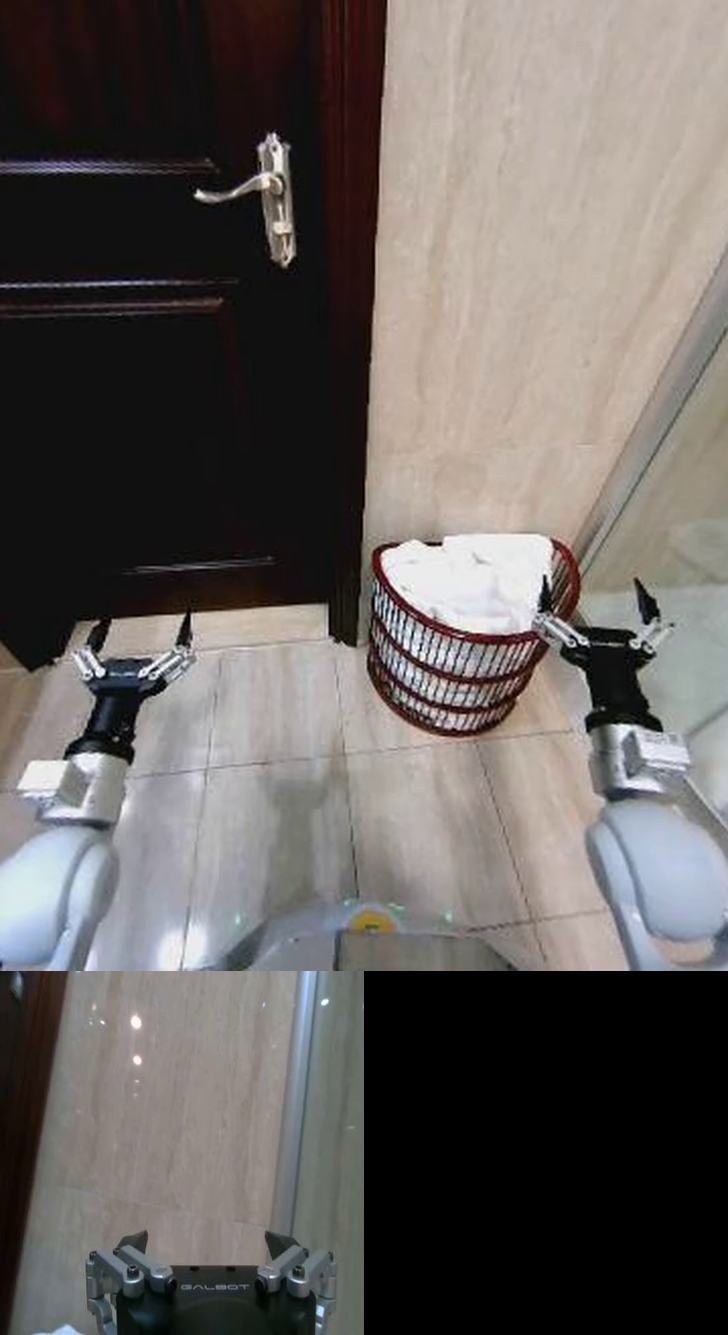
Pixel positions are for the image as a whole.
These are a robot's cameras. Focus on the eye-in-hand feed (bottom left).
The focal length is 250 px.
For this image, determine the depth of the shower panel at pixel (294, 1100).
22.2 in
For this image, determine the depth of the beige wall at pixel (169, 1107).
21.0 in
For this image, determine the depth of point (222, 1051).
22.2 in
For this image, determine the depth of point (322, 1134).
24.7 in
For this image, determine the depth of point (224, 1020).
22.4 in
